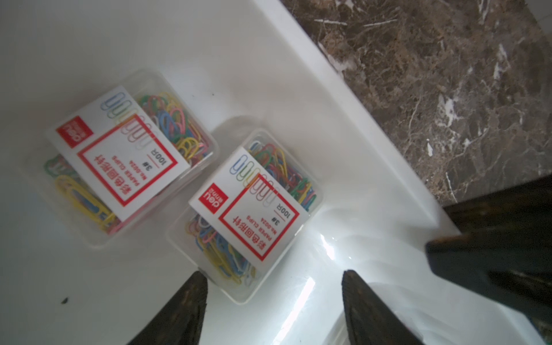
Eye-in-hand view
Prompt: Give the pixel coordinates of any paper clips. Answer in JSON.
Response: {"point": [252, 215]}

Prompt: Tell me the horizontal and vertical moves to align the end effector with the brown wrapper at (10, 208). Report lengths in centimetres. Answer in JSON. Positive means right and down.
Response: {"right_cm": null, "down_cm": null}

